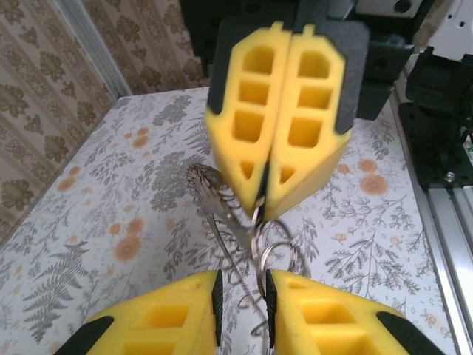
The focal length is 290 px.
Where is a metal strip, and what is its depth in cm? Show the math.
Location: (117, 89)
Endpoints: (85, 52), (103, 41)
Span in pixels = √((103 − 85)² + (52 − 41)²) = 21 px
Real span ≈ 5.7 cm
Depth = focal length × real span / span in pixels = 290 × 5.7 / 21 = 78.7 cm
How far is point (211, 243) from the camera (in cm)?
43.4
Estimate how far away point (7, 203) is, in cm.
58.2
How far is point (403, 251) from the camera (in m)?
0.36
